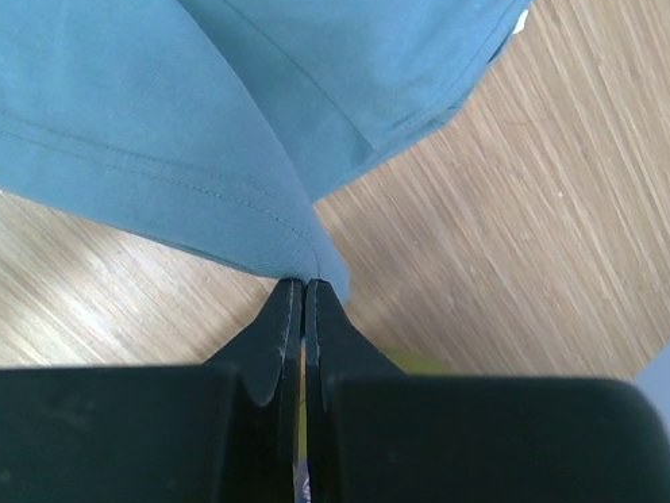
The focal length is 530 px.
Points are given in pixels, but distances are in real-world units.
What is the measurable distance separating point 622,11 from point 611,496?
395 millimetres

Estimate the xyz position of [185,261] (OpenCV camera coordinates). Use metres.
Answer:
(-0.078, 0.005, 0.275)

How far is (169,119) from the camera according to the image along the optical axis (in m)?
0.205

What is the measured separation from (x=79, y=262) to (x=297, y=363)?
20.2 centimetres

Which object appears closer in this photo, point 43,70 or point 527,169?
point 43,70

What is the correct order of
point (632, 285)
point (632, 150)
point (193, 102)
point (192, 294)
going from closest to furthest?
point (193, 102), point (192, 294), point (632, 150), point (632, 285)

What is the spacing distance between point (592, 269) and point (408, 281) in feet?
0.500

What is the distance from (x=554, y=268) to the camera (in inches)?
14.76

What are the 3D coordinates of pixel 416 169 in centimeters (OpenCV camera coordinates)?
(4.8, -4.9, 31.3)

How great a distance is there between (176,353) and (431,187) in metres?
0.175

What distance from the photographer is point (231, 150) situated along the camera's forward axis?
7.97 inches

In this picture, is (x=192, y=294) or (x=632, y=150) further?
(x=632, y=150)

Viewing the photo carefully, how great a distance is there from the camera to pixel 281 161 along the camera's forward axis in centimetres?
20.1

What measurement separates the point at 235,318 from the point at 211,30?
149 millimetres

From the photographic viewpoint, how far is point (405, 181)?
313 millimetres

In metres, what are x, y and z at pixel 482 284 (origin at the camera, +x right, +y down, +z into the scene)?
(0.097, 0.021, 0.354)

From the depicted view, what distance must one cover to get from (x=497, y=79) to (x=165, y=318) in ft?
0.781

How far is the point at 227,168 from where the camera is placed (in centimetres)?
20.3

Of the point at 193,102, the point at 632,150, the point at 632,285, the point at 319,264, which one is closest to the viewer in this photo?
the point at 319,264

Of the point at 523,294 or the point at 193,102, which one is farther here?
the point at 523,294

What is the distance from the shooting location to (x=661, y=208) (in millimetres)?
402

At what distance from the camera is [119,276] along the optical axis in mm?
263

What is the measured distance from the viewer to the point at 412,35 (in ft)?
0.875
